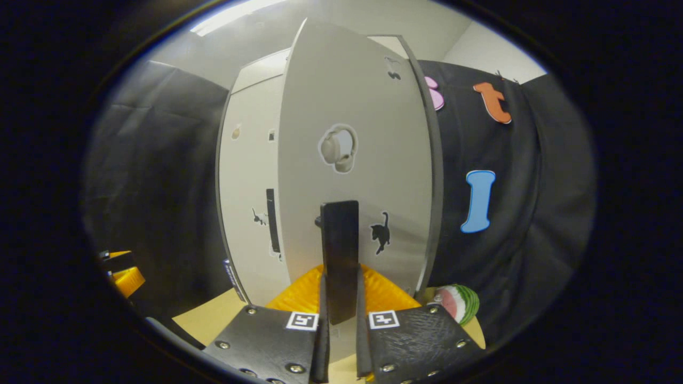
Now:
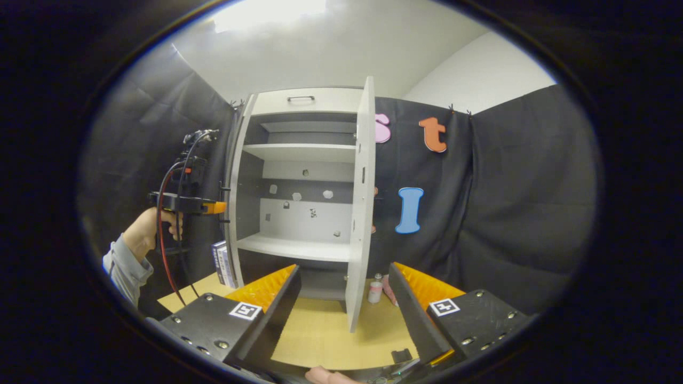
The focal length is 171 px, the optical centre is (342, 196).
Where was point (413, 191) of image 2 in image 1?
[484, 175]
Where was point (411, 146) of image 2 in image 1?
[472, 116]
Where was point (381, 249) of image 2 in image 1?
[447, 252]
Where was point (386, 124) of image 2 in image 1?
[435, 88]
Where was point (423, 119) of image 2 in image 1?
[477, 83]
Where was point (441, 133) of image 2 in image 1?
[501, 101]
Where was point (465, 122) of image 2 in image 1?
[518, 91]
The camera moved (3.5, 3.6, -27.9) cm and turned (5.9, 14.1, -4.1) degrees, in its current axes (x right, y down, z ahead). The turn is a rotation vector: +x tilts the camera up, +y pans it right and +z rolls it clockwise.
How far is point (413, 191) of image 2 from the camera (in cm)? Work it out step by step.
In image 1: (484, 175)
Lens distortion: too large to triangulate
Depth ≈ 96.5 cm
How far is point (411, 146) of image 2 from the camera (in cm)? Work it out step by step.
In image 1: (472, 116)
Lens distortion: too large to triangulate
Depth ≈ 95.6 cm
